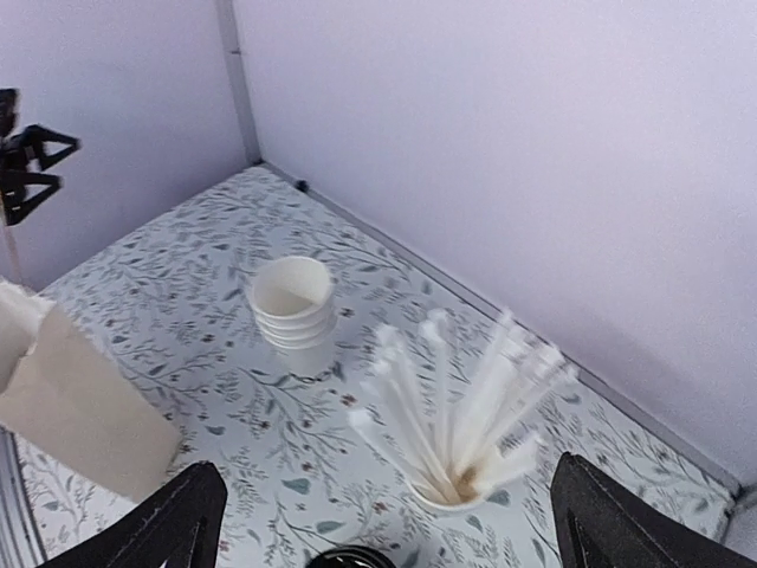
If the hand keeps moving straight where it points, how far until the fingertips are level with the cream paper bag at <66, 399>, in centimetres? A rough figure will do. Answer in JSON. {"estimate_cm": 13}
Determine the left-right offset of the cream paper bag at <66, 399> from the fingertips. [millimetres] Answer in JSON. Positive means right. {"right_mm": -266}
